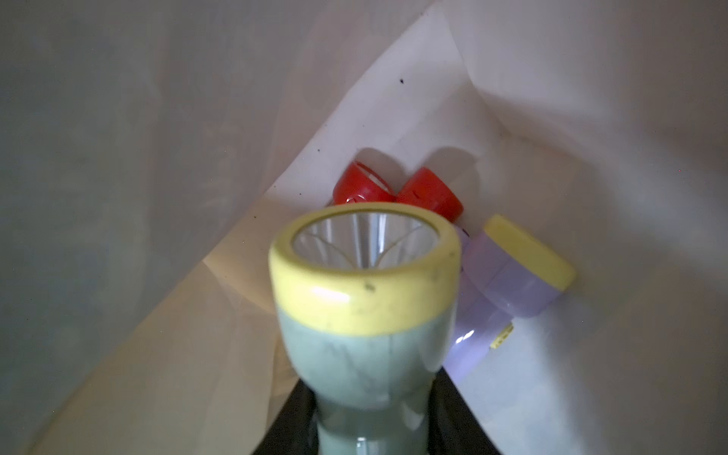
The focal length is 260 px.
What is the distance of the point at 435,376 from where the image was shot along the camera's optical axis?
0.278 ft

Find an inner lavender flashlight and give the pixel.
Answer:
(511, 283)

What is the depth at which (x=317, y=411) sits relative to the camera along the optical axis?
0.248 ft

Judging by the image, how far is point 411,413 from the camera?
0.227 feet

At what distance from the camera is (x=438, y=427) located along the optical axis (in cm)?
7.4

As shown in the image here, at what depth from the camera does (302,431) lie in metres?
0.070

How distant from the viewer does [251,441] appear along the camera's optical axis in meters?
0.173

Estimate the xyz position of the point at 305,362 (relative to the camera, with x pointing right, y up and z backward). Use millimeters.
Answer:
(-15, -33, -67)

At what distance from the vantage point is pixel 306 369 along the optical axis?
0.067 metres

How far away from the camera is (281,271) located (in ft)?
0.211

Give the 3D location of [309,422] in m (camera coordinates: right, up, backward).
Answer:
(-0.016, -0.055, -0.077)

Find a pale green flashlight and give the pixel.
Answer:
[367,316]
